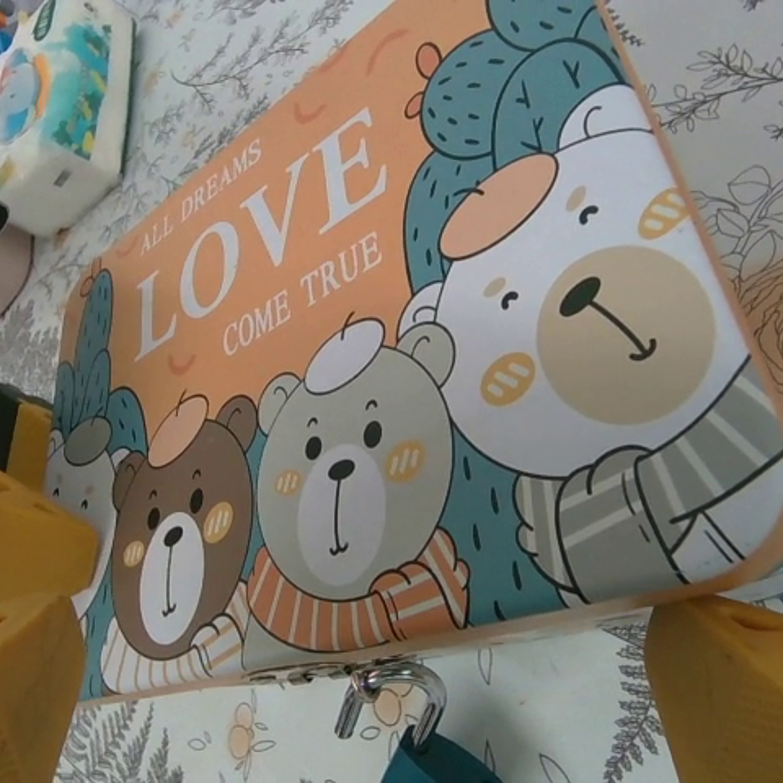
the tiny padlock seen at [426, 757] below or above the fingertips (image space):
below
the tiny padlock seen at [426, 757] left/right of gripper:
right
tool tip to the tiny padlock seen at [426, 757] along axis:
21 millimeters
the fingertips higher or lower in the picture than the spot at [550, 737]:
higher
